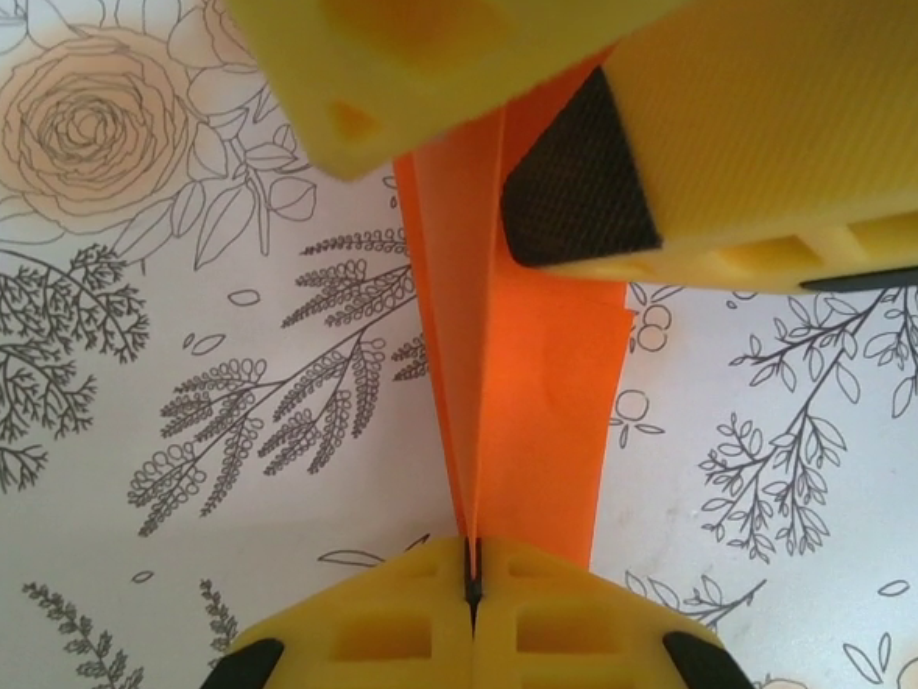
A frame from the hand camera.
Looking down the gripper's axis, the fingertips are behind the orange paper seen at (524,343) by 2.6 centimeters.
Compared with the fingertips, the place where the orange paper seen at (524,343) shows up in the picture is higher.
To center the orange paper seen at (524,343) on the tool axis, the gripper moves 0.9 centimeters to the right and 2.6 centimeters up.
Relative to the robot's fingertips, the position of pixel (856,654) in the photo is lower.
